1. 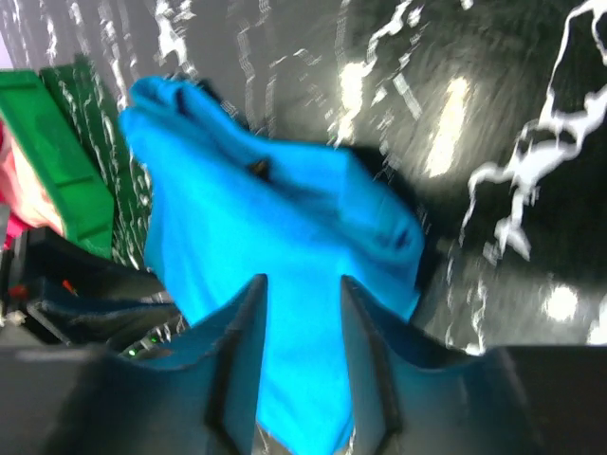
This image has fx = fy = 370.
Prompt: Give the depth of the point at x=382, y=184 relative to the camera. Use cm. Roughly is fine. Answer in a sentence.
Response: Seen from the camera, the point at x=382, y=184 lies at a depth of 16 centimeters.

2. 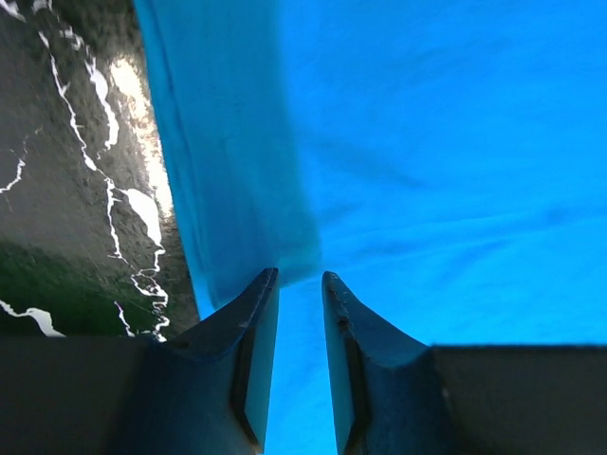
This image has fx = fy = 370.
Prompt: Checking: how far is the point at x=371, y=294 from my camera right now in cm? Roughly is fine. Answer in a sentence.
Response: From the lens, the point at x=371, y=294 is about 19 centimeters away.

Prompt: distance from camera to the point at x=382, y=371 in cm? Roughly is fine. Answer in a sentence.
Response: The point at x=382, y=371 appears at a camera distance of 5 centimeters.

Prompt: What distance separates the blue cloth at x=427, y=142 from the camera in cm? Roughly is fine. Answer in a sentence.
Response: The estimated depth of the blue cloth at x=427, y=142 from the camera is 14 centimeters.

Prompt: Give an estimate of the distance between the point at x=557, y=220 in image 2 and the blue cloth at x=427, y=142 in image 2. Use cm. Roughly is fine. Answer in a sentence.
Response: The segment joining the point at x=557, y=220 in image 2 and the blue cloth at x=427, y=142 in image 2 has a length of 10 centimeters.

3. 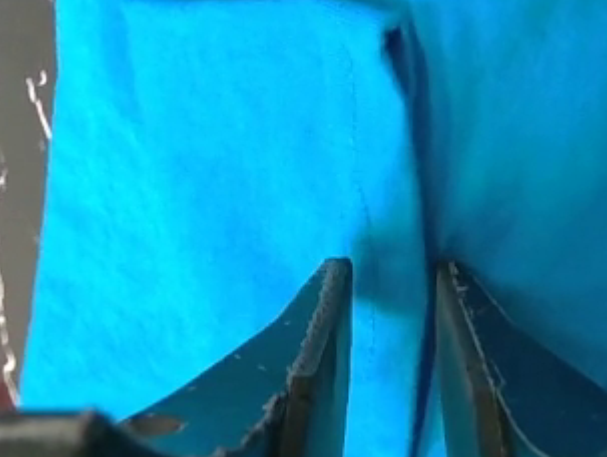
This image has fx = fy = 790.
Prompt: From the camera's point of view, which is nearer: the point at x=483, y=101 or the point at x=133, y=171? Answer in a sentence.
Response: Of the point at x=483, y=101 and the point at x=133, y=171, the one in front from the camera's view is the point at x=483, y=101.

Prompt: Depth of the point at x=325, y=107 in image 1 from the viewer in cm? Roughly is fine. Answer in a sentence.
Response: The point at x=325, y=107 in image 1 has a depth from the camera of 16 centimeters.

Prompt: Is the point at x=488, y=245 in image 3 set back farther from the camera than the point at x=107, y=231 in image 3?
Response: no

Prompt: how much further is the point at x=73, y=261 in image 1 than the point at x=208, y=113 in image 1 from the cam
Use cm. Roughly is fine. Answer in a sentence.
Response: The point at x=73, y=261 in image 1 sits deeper in the scene than the point at x=208, y=113 in image 1, by 7 centimeters.

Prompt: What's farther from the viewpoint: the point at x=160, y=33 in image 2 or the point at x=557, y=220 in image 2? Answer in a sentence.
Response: As for the point at x=160, y=33 in image 2 and the point at x=557, y=220 in image 2, the farther away is the point at x=557, y=220 in image 2.

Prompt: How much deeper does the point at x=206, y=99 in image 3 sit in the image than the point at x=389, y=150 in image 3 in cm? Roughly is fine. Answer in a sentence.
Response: Measured from the camera, the point at x=206, y=99 in image 3 sits behind the point at x=389, y=150 in image 3 by 3 centimeters.

